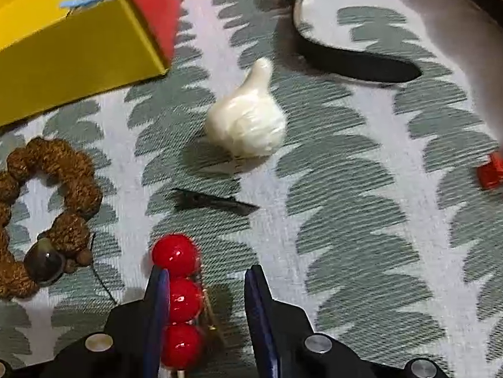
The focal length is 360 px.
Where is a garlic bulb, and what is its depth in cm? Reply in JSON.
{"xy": [244, 122], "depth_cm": 13.5}
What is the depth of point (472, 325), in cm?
10.0
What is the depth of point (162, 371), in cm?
13.5
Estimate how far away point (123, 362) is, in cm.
7.1
